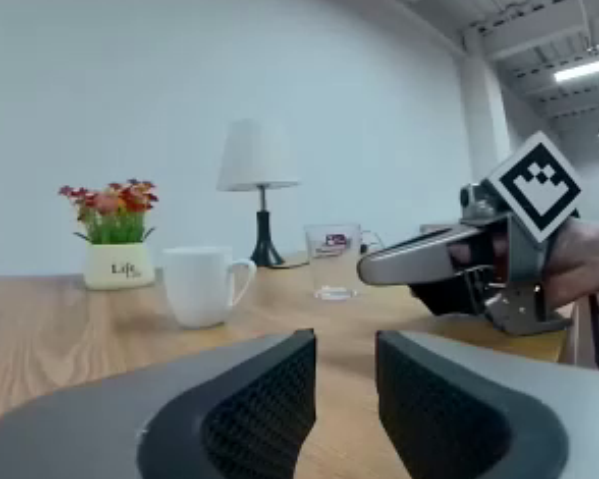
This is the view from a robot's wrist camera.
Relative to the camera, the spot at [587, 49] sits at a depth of 252.1cm.
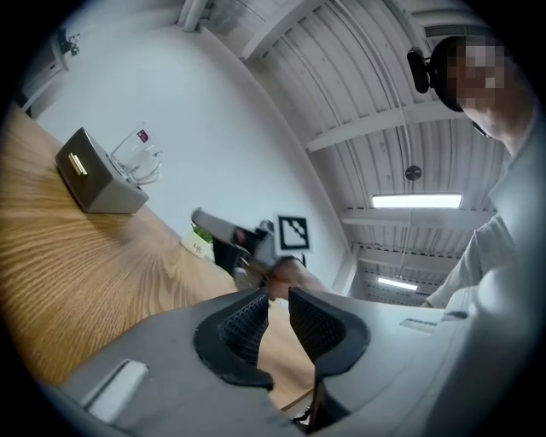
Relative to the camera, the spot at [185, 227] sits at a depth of 105.3cm.
